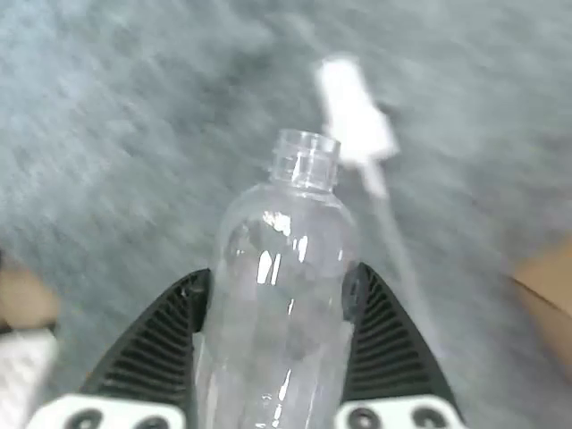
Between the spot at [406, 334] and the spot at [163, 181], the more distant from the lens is the spot at [163, 181].
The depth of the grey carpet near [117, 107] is 17.1 centimeters.
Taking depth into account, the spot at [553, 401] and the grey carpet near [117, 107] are 24.9 centimeters apart.
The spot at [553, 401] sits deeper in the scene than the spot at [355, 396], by 11.6 centimeters.
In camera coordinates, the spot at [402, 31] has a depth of 16.4 centimeters.
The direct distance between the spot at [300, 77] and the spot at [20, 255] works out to 14.9 centimeters.
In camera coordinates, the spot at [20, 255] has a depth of 18.4 centimeters.
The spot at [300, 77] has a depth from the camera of 16.8 centimeters.
